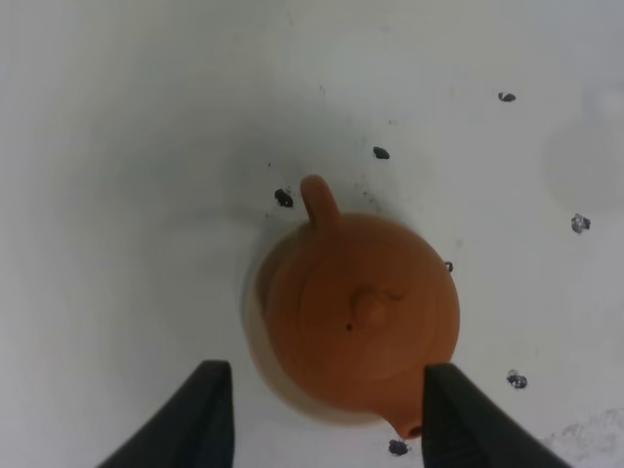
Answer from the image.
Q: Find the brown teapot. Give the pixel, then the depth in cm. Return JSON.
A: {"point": [361, 312], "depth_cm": 24}
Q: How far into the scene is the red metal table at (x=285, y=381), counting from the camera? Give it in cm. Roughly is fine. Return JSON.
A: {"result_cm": null}
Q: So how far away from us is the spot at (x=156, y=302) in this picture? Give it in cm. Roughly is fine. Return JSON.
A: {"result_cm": 31}
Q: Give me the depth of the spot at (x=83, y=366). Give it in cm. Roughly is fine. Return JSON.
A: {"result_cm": 31}
